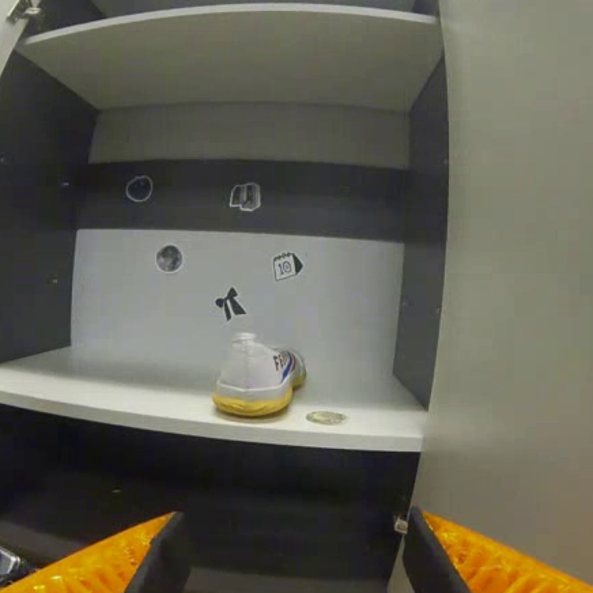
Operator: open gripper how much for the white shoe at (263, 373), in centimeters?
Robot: about 6.7 centimeters
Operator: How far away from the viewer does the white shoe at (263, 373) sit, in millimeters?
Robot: about 373 millimeters
